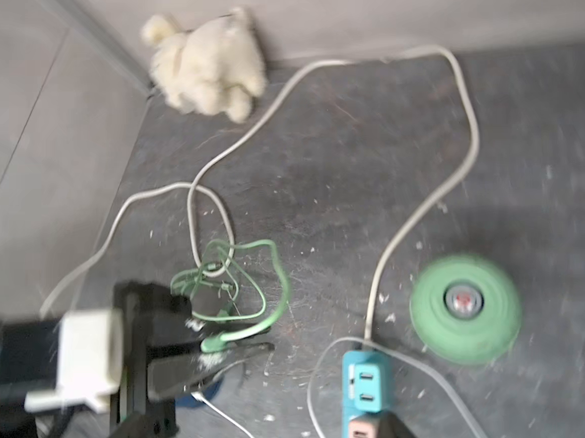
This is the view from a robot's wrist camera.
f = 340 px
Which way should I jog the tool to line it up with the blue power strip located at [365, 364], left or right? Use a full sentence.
With respect to the fingers, the blue power strip located at [365, 364] is located on the right.
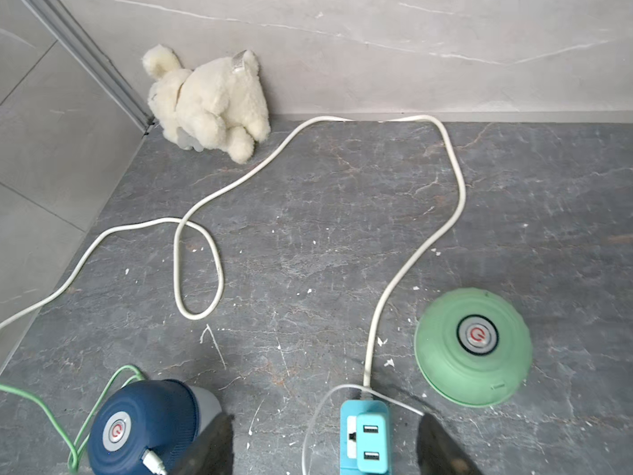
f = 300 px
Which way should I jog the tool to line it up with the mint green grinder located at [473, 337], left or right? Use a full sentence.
With respect to the fingers, the mint green grinder located at [473, 337] is located on the right.
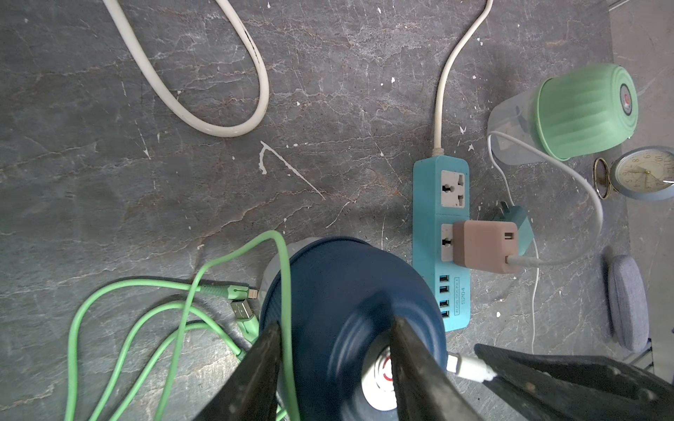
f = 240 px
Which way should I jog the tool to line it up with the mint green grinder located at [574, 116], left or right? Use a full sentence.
With respect to the fingers, the mint green grinder located at [574, 116] is located on the right.
